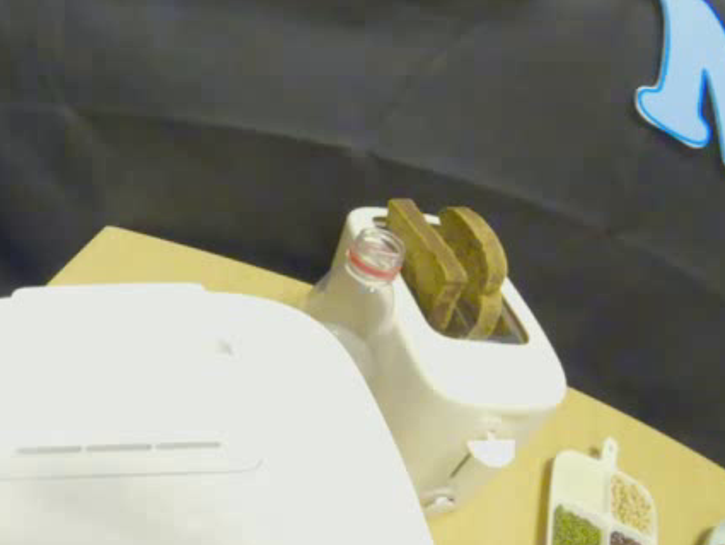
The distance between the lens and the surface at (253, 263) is sixty centimetres.
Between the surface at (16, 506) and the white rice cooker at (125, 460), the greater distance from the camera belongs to the white rice cooker at (125, 460).
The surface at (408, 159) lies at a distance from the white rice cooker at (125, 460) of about forty-four centimetres.
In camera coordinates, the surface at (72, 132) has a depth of forty-nine centimetres.
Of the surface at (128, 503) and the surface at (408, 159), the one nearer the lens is the surface at (128, 503).
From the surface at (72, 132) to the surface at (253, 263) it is twenty-five centimetres.
